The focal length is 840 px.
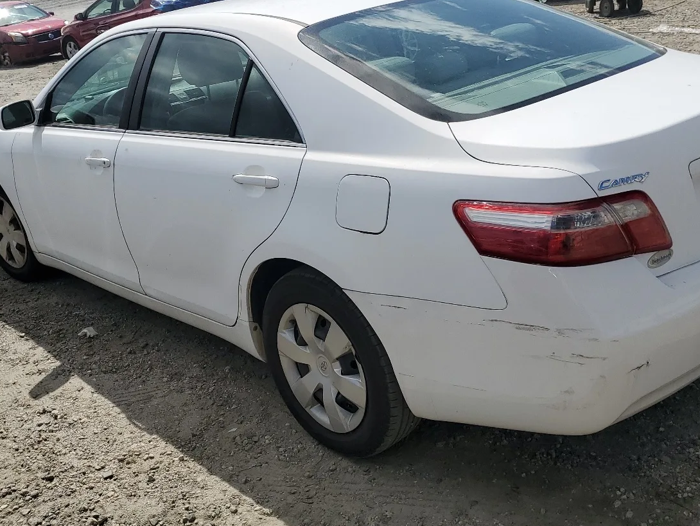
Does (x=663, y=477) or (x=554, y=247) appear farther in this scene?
(x=663, y=477)

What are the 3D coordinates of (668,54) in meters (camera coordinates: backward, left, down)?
(-3.43, -1.31, -0.86)

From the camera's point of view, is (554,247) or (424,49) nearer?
(554,247)

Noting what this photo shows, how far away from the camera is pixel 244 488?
323 centimetres

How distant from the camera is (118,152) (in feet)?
12.8

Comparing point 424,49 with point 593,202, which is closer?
point 593,202

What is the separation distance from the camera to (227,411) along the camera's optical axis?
375cm

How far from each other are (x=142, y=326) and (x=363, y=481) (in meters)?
1.99

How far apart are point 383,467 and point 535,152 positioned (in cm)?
139

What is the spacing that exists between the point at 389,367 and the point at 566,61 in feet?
4.51

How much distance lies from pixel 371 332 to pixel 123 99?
76.1 inches

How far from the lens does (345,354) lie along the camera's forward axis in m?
3.04

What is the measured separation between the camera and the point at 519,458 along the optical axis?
10.3 feet

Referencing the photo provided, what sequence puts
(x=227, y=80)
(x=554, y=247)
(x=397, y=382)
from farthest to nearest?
(x=227, y=80), (x=397, y=382), (x=554, y=247)

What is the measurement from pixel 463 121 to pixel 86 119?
7.69 ft

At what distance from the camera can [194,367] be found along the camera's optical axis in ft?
13.7

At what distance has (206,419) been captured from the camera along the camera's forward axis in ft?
12.2

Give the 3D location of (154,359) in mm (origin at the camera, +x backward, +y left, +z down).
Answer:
(-4294, 990, 488)

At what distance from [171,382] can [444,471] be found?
151 centimetres

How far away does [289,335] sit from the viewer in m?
3.23

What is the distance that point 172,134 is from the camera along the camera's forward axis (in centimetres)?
370

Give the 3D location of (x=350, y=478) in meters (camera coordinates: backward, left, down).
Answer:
(-3.19, 0.00, 0.80)

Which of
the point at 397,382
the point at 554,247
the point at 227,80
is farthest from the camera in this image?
the point at 227,80
